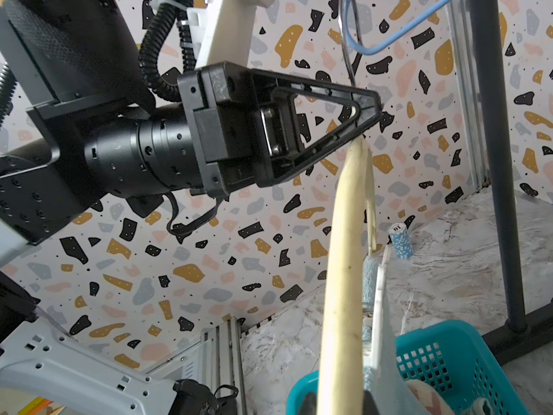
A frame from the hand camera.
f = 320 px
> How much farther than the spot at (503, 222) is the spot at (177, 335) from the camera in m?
0.467 m
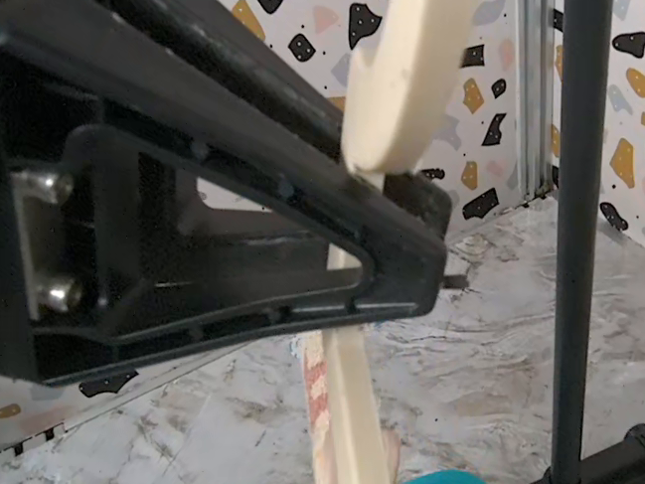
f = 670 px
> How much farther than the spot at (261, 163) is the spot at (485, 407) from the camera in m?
0.482 m
